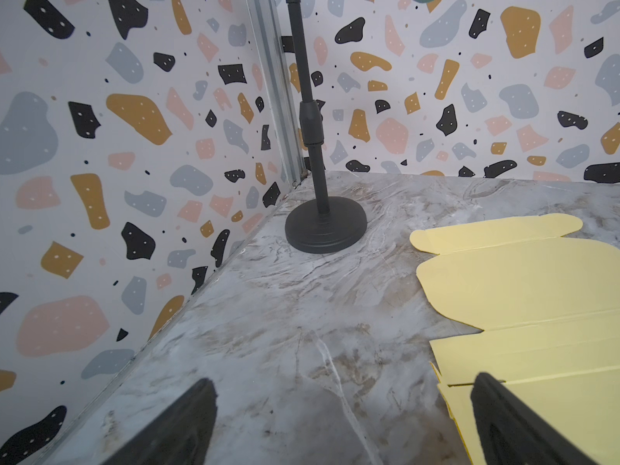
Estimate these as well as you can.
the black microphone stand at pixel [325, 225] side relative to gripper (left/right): Left.
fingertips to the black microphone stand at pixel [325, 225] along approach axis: 26 centimetres.
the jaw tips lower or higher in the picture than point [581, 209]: Lower.
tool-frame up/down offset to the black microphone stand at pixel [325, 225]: Down: 5 centimetres.
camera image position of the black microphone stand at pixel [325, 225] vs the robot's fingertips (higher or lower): Higher.
